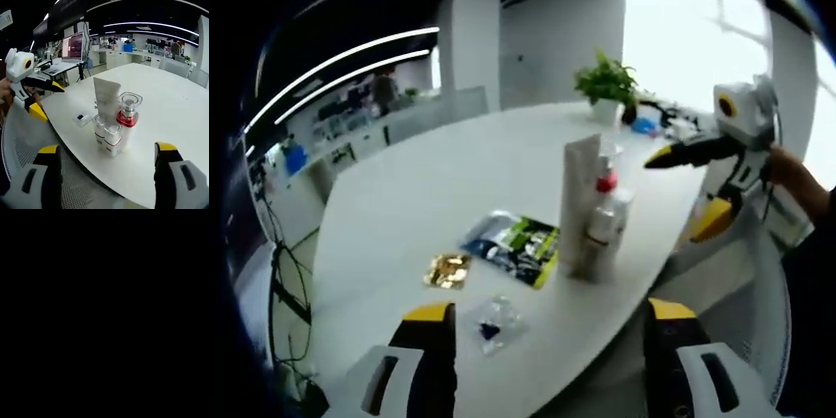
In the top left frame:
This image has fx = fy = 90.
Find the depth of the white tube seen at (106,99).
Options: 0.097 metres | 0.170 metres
0.170 metres
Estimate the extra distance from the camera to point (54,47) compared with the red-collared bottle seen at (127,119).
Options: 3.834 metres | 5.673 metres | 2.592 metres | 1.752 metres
2.592 metres
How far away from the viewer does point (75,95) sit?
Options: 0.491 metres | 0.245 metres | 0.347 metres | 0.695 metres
0.491 metres
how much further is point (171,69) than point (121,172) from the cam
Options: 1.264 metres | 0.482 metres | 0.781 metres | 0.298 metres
0.781 metres
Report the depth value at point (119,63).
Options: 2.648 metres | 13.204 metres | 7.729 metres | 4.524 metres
2.648 metres
